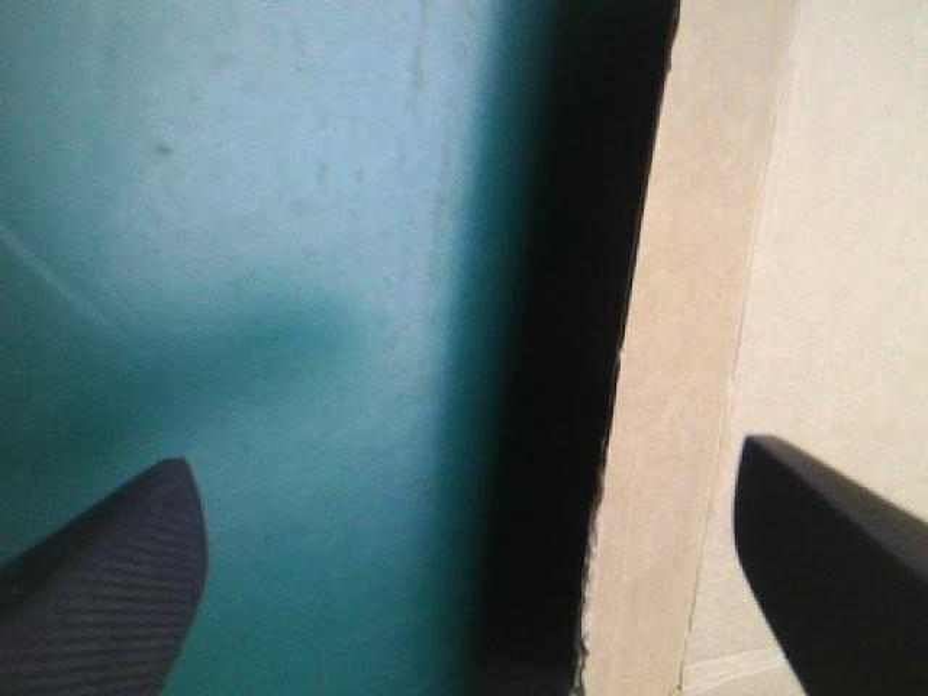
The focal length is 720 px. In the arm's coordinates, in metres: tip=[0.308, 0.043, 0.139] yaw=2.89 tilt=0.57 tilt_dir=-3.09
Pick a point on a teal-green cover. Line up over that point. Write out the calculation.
Teal-green cover: at (258, 196)
Going straight down, the gripper lands at: (313, 392)
Error right in the image ≈ -0.009 m
Error up in the image ≈ 0.049 m
Image right, in the arm's axes = (cos(yaw), sin(yaw)) = (cos(2.89), sin(2.89)) = (-0.969, 0.249)
Image up, in the arm's axes = (-sin(yaw), cos(yaw)) = (-0.249, -0.969)
Move = error right × image right + error up × image up = -0.009 × (-0.969, 0.249) + 0.049 × (-0.249, -0.969) = (-0.003, -0.050) m
New position = tip + move = (0.308, 0.043) + (-0.003, -0.050) = (0.305, -0.007) m
Distance to move = √((-0.003)² + (-0.050)²) = 0.050 m
Already lined up (within 0.02 m)? 0.050 ≥ 0.02, so no
